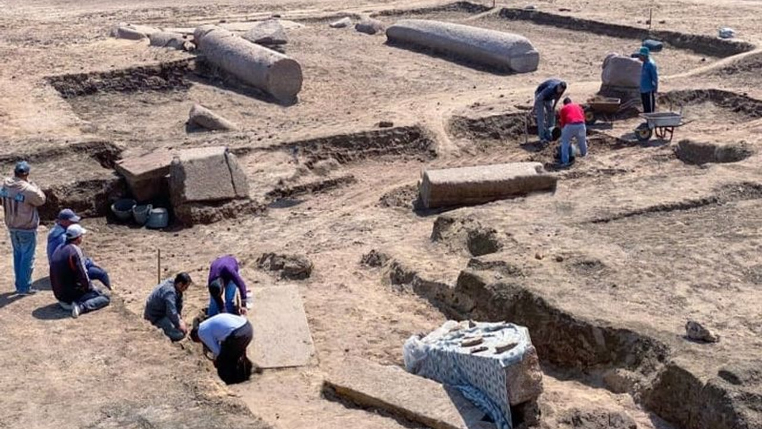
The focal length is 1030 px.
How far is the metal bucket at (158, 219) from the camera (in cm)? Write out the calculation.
Endpoints: (146, 218), (169, 218)
True size ≈ 30.5 cm
Apparent size = 169 - 146 = 23 px
Depth = focal length × true size / apparent size = 1030 × 30.5 / 23 = 1365.9 cm
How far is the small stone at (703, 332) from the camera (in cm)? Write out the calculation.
Endpoints: (684, 327), (719, 338)
True size ≈ 30.2 cm
Apparent size = √((719 - 684)² + (338 - 327)²) = 37 px
Depth = focal length × true size / apparent size = 1030 × 30.2 / 37 = 840.7 cm
